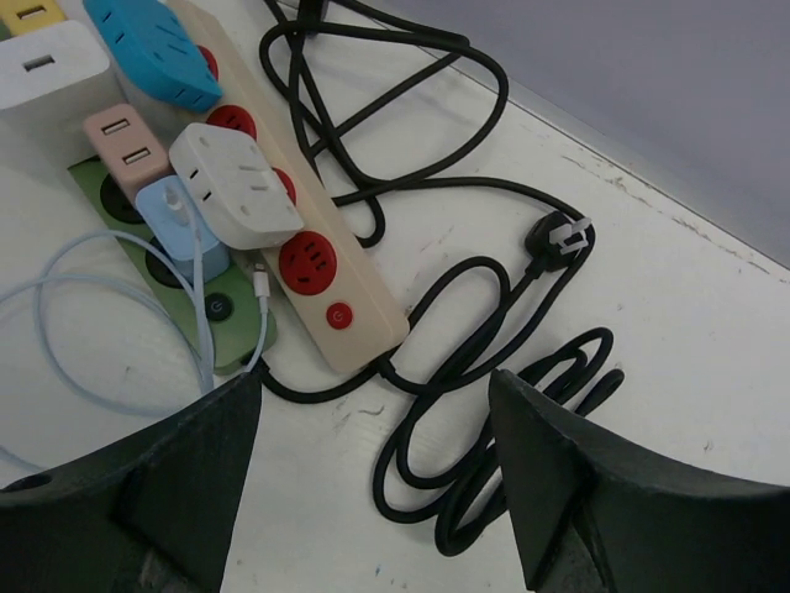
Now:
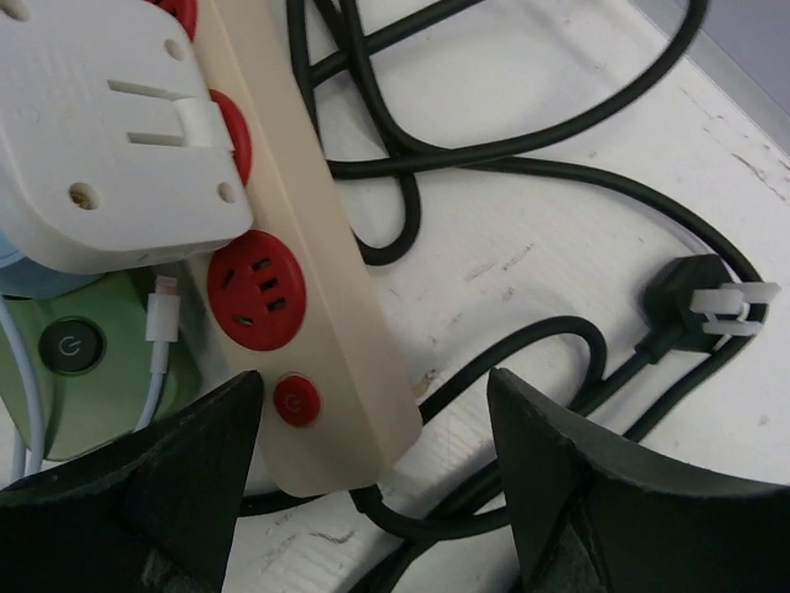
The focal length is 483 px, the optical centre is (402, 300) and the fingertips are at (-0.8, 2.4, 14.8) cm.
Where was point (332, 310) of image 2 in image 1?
[352, 263]
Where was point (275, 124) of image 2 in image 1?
[304, 177]
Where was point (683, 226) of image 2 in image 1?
[538, 200]
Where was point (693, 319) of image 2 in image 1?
[553, 248]
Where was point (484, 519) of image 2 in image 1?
[469, 376]
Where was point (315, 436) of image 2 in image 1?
[352, 332]
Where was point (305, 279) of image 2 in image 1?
[335, 250]
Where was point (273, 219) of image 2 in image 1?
[312, 223]
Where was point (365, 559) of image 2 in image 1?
[395, 422]
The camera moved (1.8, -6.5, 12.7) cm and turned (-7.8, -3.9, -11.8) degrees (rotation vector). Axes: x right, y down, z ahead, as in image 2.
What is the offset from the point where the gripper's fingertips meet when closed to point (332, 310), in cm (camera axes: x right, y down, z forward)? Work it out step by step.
In image 1: (352, 263)
Lens distortion: small
Corrected for the turn = (352, 263) rotated by (7.8, 3.9, 11.8) degrees = (400, 190)
Disparity in y = 190 − 310 = -120 px
Pixels from centre = 190 − 300 = -110 px
Depth = (focal length × move down − pixels from centre × move ahead) ÷ disparity = (483 × (-6.5) − (-110) × 12.7) ÷ (-120) = (-3139.5 − (-1397)) ÷ (-120) = -1742.5 ÷ (-120) = 14.5 cm
Right of the camera = (x − centre x) × depth ÷ focal length = (332 − 402) × 14.5 ÷ 483 = -2.1 cm
Down from the camera = (y − centre y) × depth ÷ focal length = (310 − 300) × 14.5 ÷ 483 = 0.3 cm
Offset = (right, down, depth) − fingertips = (-2.1, 0.3, 14.5) − (-0.8, 2.4, 14.8) = (-1.3, -2.1, -0.3) cm
Is that point where the fingertips would close? maybe
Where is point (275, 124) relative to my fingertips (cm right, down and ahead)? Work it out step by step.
In image 1: (304, 177)
Lens distortion: small
Corrected for the turn = (304, 177) rotated by (7.8, 3.9, 11.8) degrees = (369, 91)
Disparity in x = 369 − 275 = 94 px
Pixels from centre = 369 − 402 = -33 px
Depth = (focal length × move right − pixels from centre × move ahead) ÷ disparity = (483 × 1.8 − (-33) × 12.7) ÷ 94 = (869.4 − (-419.1)) ÷ 94 = 1288.5 ÷ 94 = 13.7 cm
Right of the camera = (x − centre x) × depth ÷ focal length = (275 − 402) × 13.7 ÷ 483 = -3.6 cm
Down from the camera = (y − centre y) × depth ÷ focal length = (124 − 300) × 13.7 ÷ 483 = -5.0 cm
Offset = (right, down, depth) − fingertips = (-3.6, -5.0, 13.7) − (-0.8, 2.4, 14.8) = (-2.8, -7.4, -1.1) cm
Is that point where the fingertips would close? no
